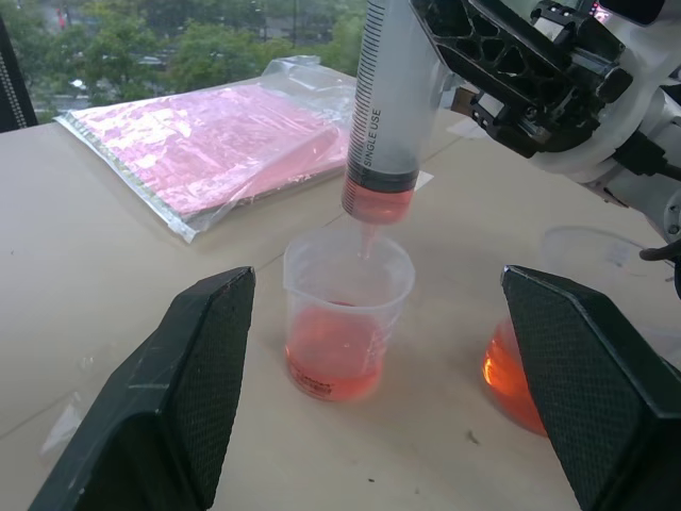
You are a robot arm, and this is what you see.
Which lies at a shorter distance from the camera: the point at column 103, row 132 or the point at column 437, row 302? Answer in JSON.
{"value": "point at column 437, row 302"}
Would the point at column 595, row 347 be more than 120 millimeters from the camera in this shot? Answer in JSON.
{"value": false}
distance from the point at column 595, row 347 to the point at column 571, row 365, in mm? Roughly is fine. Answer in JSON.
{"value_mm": 8}
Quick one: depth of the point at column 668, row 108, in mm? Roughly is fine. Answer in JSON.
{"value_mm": 191}
